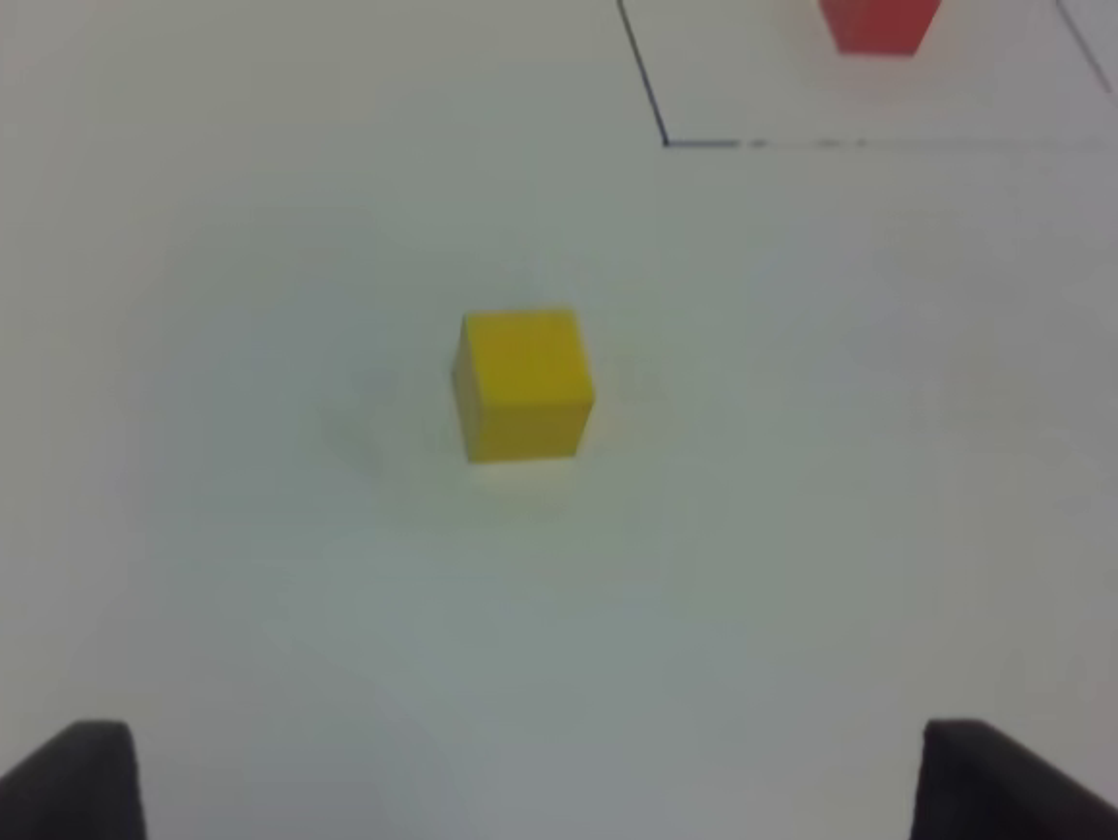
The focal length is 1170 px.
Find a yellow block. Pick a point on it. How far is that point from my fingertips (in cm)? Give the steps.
Where the fingertips would meet: pixel (541, 758), depth ≈ 12.4 cm
Yellow block: pixel (523, 384), depth ≈ 38.6 cm
Forward = object depth - fingertip depth = 38.6 - 12.4 = 26.2 cm
Right of the fingertips ≈ 0.1 cm
Down from the fingertips ≈ -5.9 cm
Straight-line distance = sqrt(forward^2 + right^2 + down^2) = sqrt(26.2^2 + 0.1^2 + (-5.9)^2) = 26.9 cm
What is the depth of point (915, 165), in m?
0.542
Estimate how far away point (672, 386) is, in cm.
44.9
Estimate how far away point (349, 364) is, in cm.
43.5
